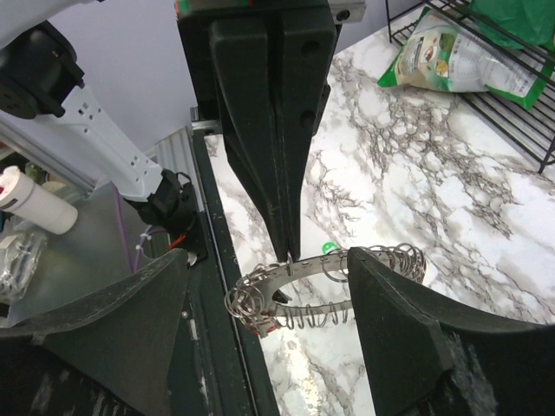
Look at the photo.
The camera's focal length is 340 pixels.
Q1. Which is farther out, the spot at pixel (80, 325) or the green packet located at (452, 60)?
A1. The green packet located at (452, 60).

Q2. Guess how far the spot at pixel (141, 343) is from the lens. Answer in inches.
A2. 3.8 in.

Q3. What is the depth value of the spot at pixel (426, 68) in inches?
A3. 22.6 in.

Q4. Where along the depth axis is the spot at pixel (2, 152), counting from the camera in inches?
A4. 84.9 in.

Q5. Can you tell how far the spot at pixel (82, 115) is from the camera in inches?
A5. 16.5 in.

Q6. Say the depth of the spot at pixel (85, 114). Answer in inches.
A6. 16.6 in.

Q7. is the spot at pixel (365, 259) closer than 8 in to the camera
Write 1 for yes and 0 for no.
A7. 1

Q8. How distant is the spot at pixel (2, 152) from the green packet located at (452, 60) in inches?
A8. 103.0 in.

